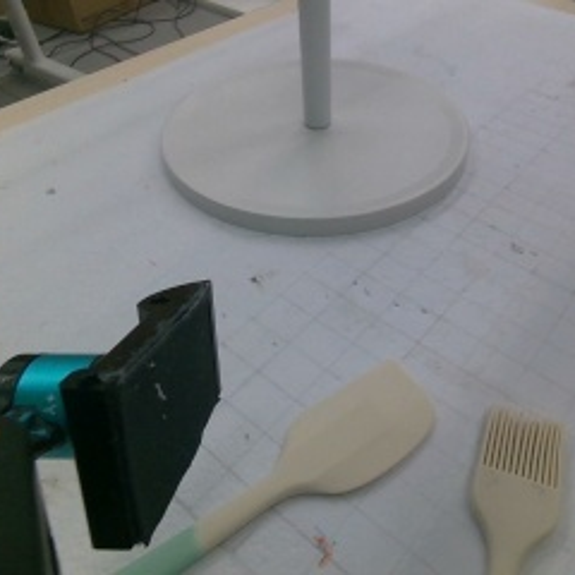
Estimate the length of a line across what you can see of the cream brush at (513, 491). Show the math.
Real size: about 3.4 cm
Endpoints: (469, 487), (562, 497)
Apparent size = sqrt((562 - 469)^2 + (497 - 487)^2) = 94 px
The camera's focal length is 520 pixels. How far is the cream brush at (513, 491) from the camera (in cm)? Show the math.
Distance from the camera = focal length * real size / apparent size = 520 * 3.4 / 94 = 18.8 cm
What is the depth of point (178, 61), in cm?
44.9
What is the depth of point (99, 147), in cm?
35.3
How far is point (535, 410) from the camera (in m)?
0.222
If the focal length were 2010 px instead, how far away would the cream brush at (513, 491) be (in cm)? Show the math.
Distance from the camera = focal length * real size / apparent size = 2010 * 3.4 / 94 = 72.7 cm
